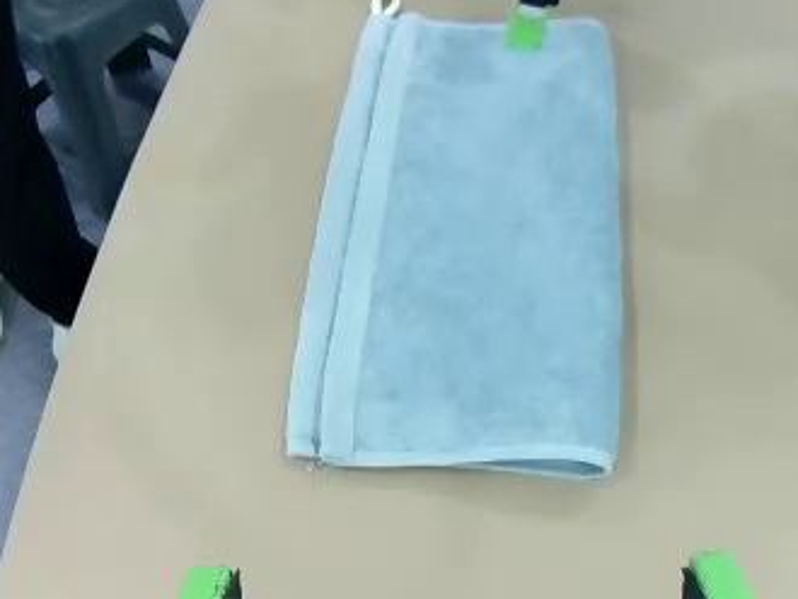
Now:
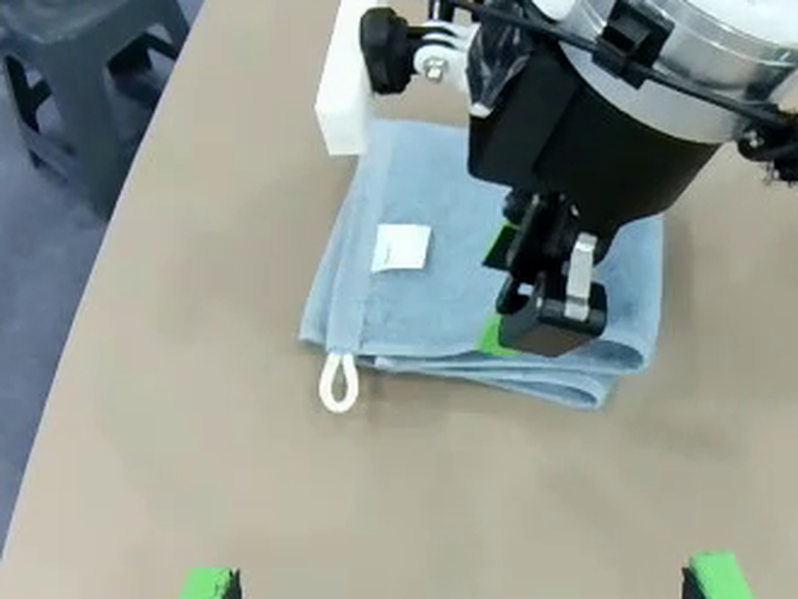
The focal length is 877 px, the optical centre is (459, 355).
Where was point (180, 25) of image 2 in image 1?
[179, 25]
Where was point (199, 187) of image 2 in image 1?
[198, 186]
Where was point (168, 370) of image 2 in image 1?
[166, 370]
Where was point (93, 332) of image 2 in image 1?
[92, 331]
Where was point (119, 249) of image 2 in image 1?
[118, 249]
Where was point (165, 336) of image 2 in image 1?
[164, 336]
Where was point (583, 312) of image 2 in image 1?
moved
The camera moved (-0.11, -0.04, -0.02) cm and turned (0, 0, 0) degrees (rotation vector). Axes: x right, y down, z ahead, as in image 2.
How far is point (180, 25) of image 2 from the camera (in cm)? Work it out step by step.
In image 1: (179, 25)
Lens distortion: too large to triangulate
Estimated depth ≈ 141.6 cm
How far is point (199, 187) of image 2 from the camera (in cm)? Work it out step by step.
In image 1: (198, 186)
Lens distortion: too large to triangulate
Estimated depth ≈ 53.7 cm
